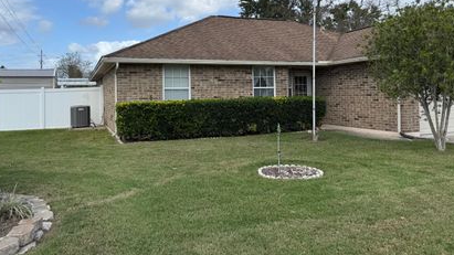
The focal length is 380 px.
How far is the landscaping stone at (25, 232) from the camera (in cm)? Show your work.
Edges: (39, 221), (20, 246)
Real size ~ 31.5 cm
Size in pixels = sqrt((39 - 20)**2 + (246 - 221)**2) = 31 px
Distance = focal length * real size / size in pixels = 380 * 31.5 / 31 = 386.1 cm
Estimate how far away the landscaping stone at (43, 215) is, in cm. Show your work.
Edges: (34, 215), (53, 215)
Real size ~ 22.4 cm
Size in pixels = 53 - 34 = 19 px
Distance = focal length * real size / size in pixels = 380 * 22.4 / 19 = 448.0 cm
